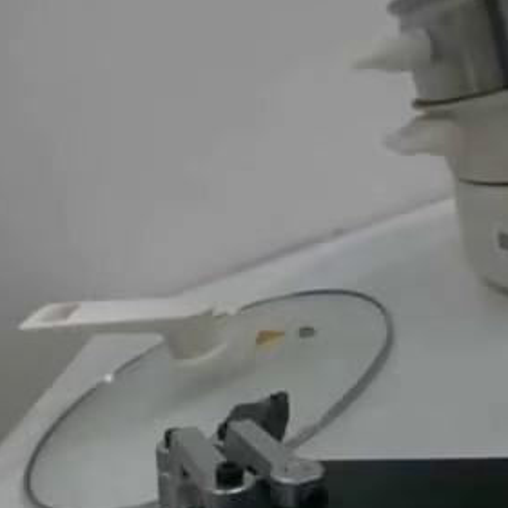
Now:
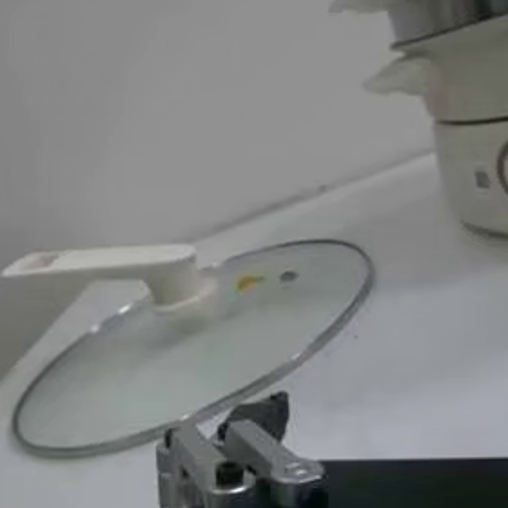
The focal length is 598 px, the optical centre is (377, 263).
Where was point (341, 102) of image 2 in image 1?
[358, 148]
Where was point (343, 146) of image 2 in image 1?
[359, 191]
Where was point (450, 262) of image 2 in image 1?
[472, 321]
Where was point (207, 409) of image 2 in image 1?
hidden
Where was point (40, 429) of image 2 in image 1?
[53, 489]
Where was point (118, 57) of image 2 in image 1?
[139, 103]
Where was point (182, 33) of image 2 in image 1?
[202, 80]
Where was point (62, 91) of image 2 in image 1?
[83, 136]
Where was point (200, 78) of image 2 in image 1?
[219, 124]
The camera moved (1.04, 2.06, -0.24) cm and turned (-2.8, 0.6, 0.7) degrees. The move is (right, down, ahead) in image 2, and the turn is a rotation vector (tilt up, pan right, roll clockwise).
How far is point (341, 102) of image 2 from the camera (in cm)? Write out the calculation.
Match in image 1: (358, 148)
Lens distortion: small
With the camera's turn undone = (358, 148) rotated by (2.8, -0.6, -0.7) degrees = (350, 118)
Shift in y = 118 - 102 = 16 px
Pixels from centre = 118 - 263 = -145 px
Depth = (focal length * move down - pixels from centre * move ahead) / shift = (598 * 2.06 - (-145) * (-0.24)) / 16 = (1231.88 - 34.8) / 16 = 1197.08 / 16 = 74.8 cm
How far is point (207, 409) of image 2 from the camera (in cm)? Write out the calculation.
Match in image 1: hidden, so can't triangulate
Depth by eye: about 35.1 cm
